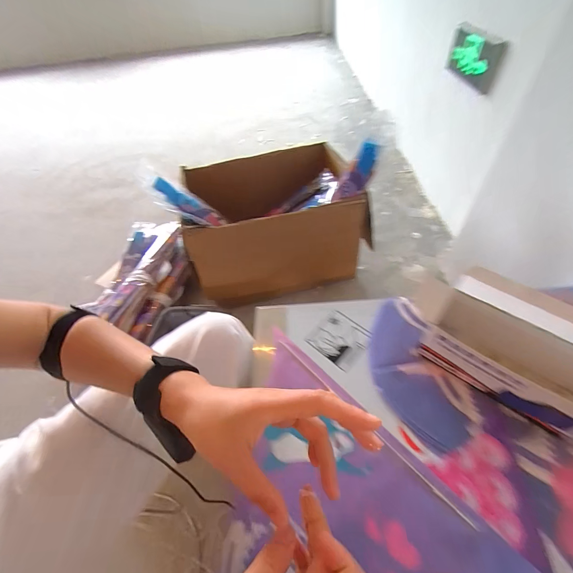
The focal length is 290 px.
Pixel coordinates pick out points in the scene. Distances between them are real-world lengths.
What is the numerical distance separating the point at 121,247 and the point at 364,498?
1.860m

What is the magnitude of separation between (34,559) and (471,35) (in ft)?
5.753

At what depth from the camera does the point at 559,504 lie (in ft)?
1.181

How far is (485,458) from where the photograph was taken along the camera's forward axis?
397 millimetres

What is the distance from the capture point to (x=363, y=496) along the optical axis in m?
0.384

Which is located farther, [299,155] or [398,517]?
[299,155]

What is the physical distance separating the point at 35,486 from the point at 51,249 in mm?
1856

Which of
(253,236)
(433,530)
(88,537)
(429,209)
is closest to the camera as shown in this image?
(433,530)

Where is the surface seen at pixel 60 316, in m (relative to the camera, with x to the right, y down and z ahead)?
(-0.253, 0.033, 0.324)

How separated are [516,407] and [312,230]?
0.660m

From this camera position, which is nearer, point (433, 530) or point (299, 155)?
point (433, 530)

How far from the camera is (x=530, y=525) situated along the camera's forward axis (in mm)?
350

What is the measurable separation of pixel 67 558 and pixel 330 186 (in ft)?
3.623

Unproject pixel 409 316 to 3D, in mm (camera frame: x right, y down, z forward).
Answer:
(234, 56, 546)

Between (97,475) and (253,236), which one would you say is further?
(253,236)

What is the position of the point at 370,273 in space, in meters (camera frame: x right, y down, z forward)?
(0.364, -0.057, 1.252)

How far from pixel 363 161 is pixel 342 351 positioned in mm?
641

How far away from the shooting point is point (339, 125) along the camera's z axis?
2120 mm

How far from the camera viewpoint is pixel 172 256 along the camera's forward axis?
1173 mm

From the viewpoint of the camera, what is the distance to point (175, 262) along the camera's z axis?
1.193m

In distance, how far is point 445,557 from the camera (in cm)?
33.8

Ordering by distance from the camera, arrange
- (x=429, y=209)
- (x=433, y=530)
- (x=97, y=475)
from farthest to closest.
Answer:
(x=429, y=209) → (x=97, y=475) → (x=433, y=530)

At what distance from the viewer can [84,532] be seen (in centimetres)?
42.3
